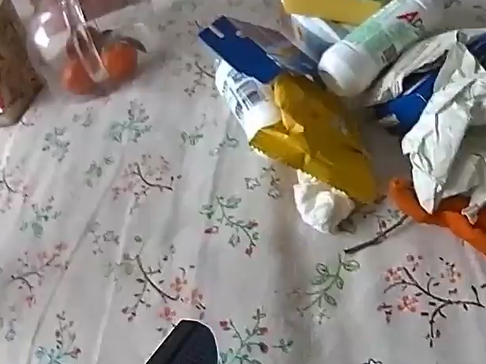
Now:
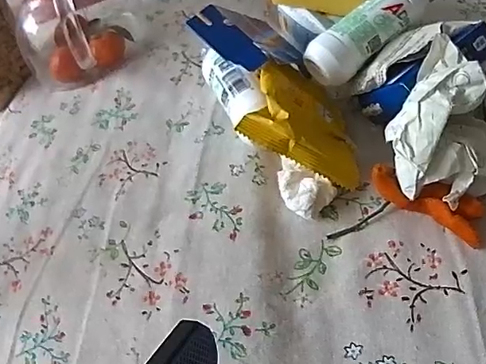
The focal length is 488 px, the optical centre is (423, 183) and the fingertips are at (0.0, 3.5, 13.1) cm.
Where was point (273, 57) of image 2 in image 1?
[287, 69]
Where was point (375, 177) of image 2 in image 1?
[393, 190]
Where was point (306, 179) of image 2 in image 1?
[323, 192]
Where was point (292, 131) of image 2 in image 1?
[307, 144]
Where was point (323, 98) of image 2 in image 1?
[339, 110]
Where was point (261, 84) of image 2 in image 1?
[275, 97]
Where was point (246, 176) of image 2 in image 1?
[261, 190]
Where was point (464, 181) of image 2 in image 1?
[483, 194]
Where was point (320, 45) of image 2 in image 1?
[335, 56]
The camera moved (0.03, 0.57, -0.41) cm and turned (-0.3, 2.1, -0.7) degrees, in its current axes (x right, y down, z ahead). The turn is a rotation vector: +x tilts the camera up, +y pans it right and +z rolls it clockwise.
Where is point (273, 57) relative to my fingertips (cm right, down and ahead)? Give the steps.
Same point in image 1: (287, 69)
Lens distortion: too large to triangulate
Depth ≈ 29.7 cm
Right of the camera ≈ -9.7 cm
Down from the camera ≈ -8.1 cm
Offset = (right, down, depth) − fingertips = (-9.7, -8.1, 29.7) − (0.0, 3.5, 13.1) = (-9.7, -11.6, 16.6) cm
Would closing now pinch that exact spot? no
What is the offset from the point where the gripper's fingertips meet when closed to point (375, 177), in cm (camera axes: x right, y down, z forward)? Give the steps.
Same point in image 1: (393, 190)
Lens distortion: small
With the camera's turn undone = (393, 190) rotated by (0.3, -2.1, 0.7) degrees = (375, 187)
Parallax in y = 187 − 177 = 10 px
Pixels from centre = 187 − 183 = 4 px
Depth = (focal length × move down − pixels from centre × move ahead) / parallax = (488 × 0.57 − 4 × (-0.41)) / 10 = (278.16 − (-1.64)) / 10 = 279.8 / 10 = 28.0 cm
Right of the camera = (x − centre x) × depth / focal length = (375 − 423) × 28.0 / 488 = -2.8 cm
Down from the camera = (y − centre y) × depth / focal length = (177 − 183) × 28.0 / 488 = -0.3 cm
Offset = (right, down, depth) − fingertips = (-2.8, -0.3, 28.0) − (0.0, 3.5, 13.1) = (-2.8, -3.8, 14.9) cm
Would closing now pinch that exact spot? no
